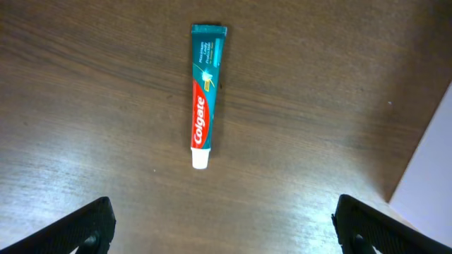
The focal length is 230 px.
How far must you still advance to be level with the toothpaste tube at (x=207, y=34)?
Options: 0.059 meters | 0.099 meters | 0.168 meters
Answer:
0.168 meters
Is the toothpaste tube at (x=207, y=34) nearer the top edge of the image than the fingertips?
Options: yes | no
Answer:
yes
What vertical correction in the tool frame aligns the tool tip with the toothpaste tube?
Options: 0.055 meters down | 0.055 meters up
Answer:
0.055 meters up
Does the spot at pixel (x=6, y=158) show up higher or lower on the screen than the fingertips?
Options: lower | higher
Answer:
higher
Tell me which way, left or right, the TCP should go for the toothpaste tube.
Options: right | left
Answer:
left
